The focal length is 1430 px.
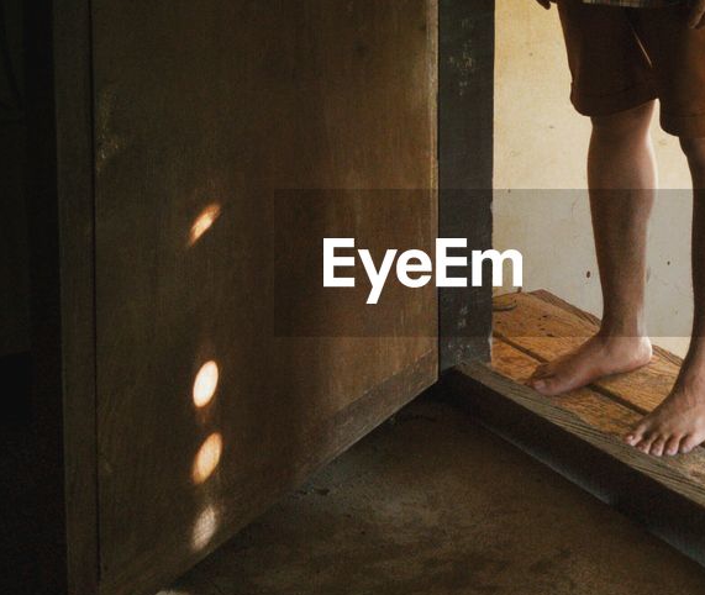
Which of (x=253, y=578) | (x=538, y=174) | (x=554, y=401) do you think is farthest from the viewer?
(x=538, y=174)

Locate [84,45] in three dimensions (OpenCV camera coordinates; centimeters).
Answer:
(-29, -28, 162)

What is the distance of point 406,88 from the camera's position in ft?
7.50

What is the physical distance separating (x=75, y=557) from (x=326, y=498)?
26.1 inches

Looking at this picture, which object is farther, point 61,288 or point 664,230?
point 664,230

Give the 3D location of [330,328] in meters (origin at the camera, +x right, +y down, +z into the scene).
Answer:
(-0.03, 0.05, 2.19)

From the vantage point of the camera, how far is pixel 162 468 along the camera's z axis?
6.19 ft

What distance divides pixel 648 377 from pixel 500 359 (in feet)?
0.98

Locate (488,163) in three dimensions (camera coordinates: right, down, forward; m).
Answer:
(0.25, -0.24, 2.60)

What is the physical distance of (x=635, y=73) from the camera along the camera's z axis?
7.92 feet

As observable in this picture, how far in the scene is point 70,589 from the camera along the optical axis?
5.78 ft

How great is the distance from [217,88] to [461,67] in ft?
2.42

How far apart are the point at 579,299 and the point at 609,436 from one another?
1.06 m

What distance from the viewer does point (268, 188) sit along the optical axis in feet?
6.52

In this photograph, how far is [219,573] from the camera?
212cm

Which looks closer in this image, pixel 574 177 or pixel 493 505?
pixel 493 505

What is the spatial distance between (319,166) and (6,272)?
0.92 m

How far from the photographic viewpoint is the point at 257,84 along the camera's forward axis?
1920 millimetres

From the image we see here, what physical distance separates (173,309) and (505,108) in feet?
4.65

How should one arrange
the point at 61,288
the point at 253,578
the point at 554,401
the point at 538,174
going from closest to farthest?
the point at 61,288, the point at 253,578, the point at 554,401, the point at 538,174

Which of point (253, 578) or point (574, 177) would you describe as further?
point (574, 177)

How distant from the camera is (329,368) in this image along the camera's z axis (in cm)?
222

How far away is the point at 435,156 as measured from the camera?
7.93ft
